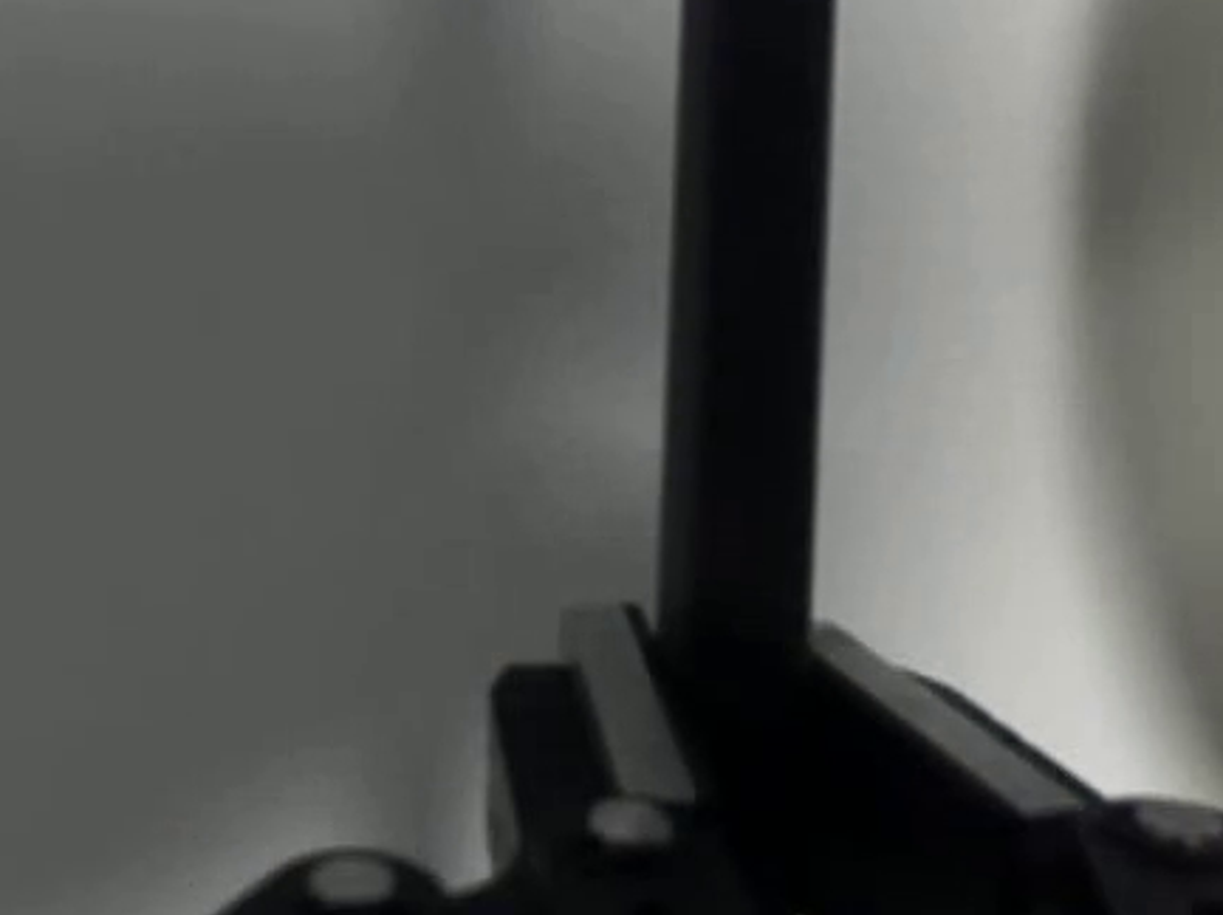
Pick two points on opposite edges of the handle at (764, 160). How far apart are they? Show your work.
Real size ≈ 1.1 cm
Opposite edges: (675, 156), (828, 163)
Size in pixels = √((828 − 675)² + (163 − 156)²) = 153 px
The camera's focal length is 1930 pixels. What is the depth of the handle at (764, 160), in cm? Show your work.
Distance = focal length × real size ÷ size in pixels = 1930 × 1.1 ÷ 153 = 13.9 cm
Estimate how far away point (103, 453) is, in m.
0.202
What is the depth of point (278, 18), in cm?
18.6
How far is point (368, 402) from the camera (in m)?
0.199
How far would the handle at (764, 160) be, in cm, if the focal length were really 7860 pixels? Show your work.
Distance = focal length × real size ÷ size in pixels = 7860 × 1.1 ÷ 153 = 56.5 cm
